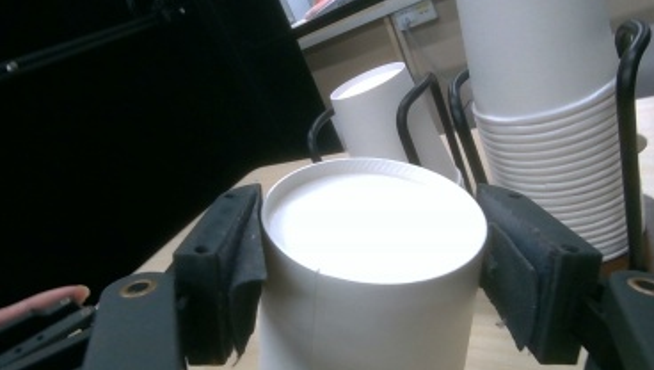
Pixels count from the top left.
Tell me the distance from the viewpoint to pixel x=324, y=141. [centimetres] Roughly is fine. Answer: 164 centimeters.
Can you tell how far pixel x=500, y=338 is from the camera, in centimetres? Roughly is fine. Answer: 22 centimeters.
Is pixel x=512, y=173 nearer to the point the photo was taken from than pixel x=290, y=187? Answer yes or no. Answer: No.
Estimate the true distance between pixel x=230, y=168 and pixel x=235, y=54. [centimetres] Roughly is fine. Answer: 51 centimeters.
